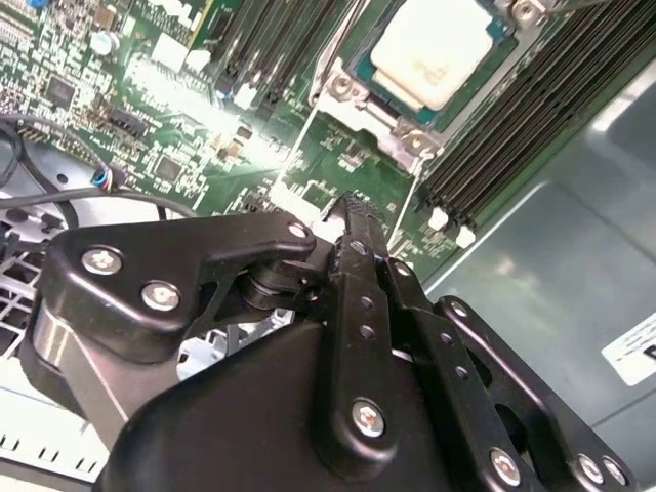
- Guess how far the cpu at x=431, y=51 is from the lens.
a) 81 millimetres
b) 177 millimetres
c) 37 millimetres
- b)
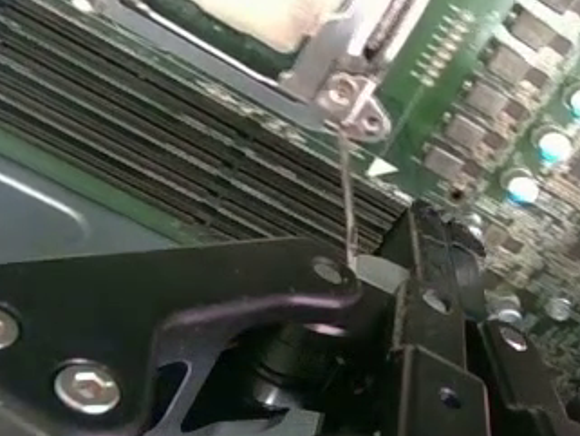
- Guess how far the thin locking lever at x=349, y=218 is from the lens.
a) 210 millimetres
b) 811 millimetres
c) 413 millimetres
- a)
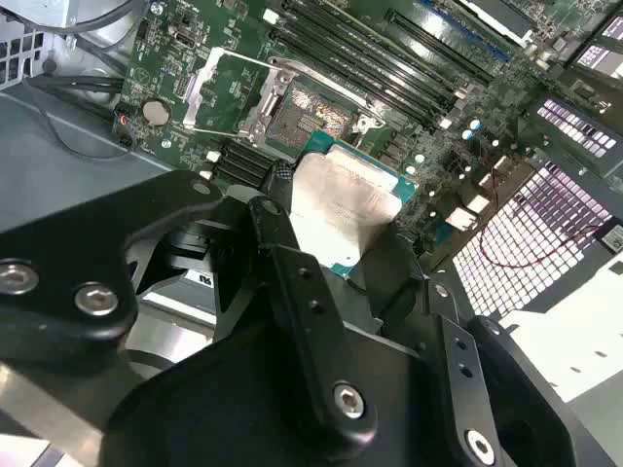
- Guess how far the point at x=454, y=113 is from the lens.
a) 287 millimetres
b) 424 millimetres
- a)
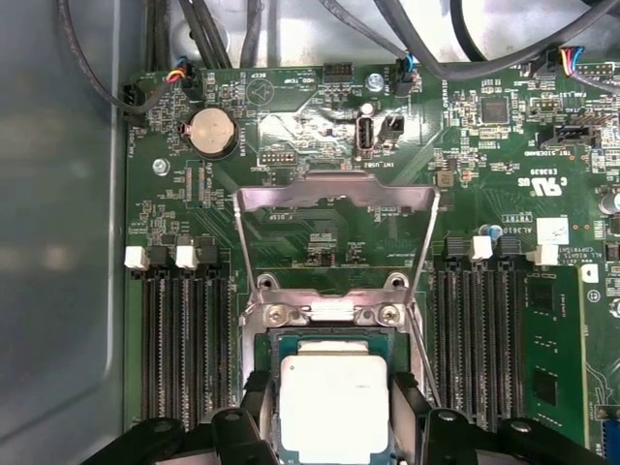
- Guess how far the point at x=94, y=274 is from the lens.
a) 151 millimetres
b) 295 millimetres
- a)
